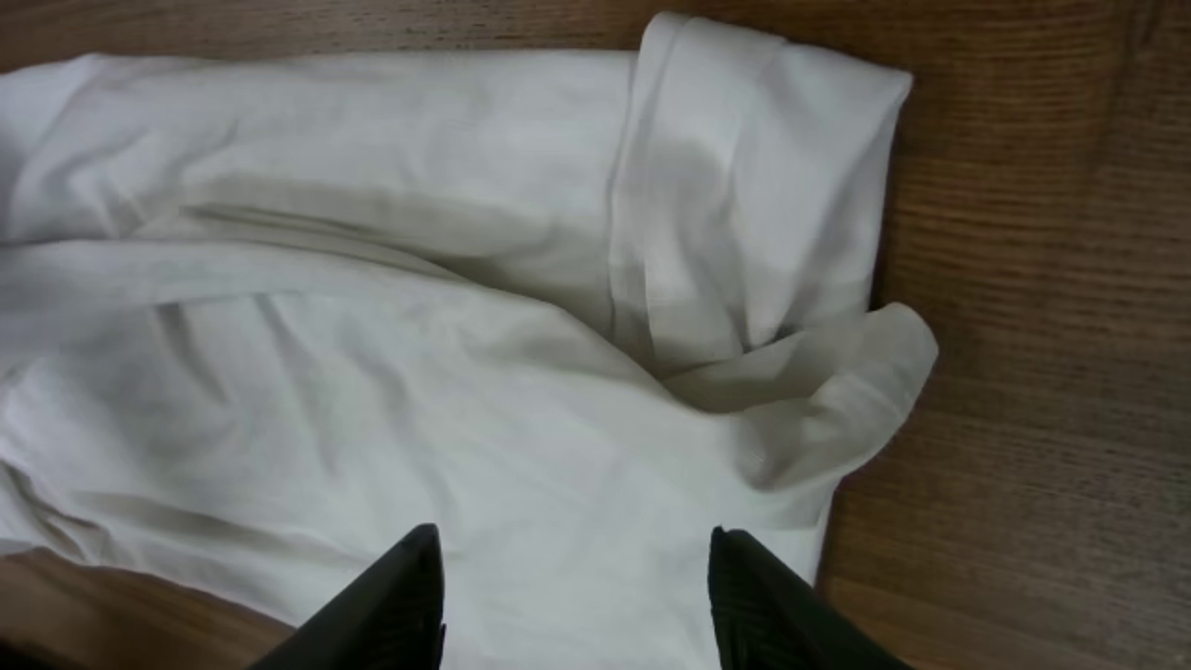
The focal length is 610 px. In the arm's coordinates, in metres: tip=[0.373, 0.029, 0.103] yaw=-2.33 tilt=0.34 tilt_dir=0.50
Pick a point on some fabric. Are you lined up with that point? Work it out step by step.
Fabric: at (449, 289)
Going straight down, the gripper lands at: (700, 342)
Offset right in the picture ≈ -0.089 m
Offset up in the picture ≈ 0.011 m
Picture right, in the arm's axes = (cos(yaw), sin(yaw)) = (cos(-2.33), sin(-2.33)) = (-0.688, -0.725)
Picture up, in the arm's axes = (-sin(yaw), cos(yaw)) = (0.725, -0.688)
Move = offset right × picture right + offset up × picture up = -0.089 × (-0.688, -0.725) + 0.011 × (0.725, -0.688) = (0.069, 0.057) m
New position = tip + move = (0.373, 0.029) + (0.069, 0.057) = (0.442, 0.086) m
Distance to move = √(0.069² + 0.057²) = 0.089 m
Lined up (within 0.02 m)? 0.089 ≥ 0.02, so no
